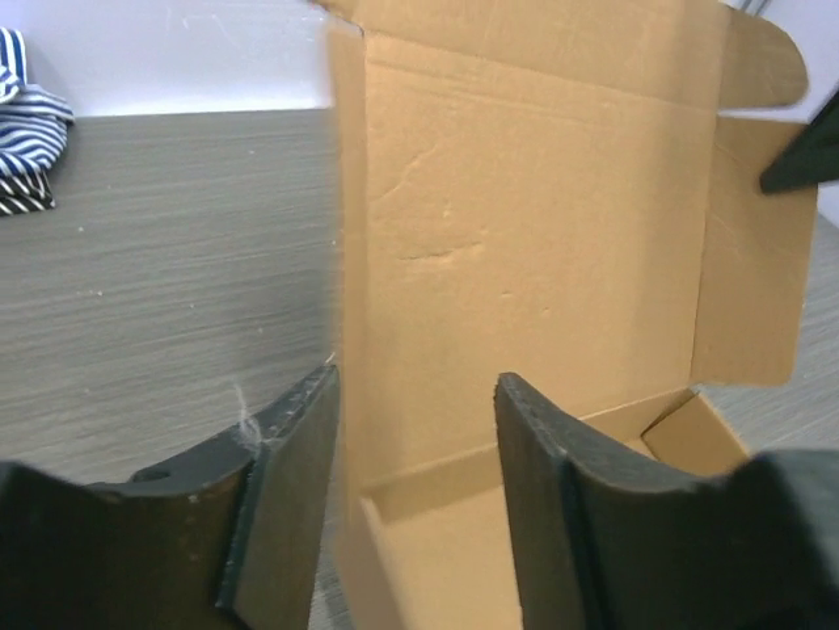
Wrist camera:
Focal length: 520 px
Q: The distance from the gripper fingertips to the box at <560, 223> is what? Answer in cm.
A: 15.1
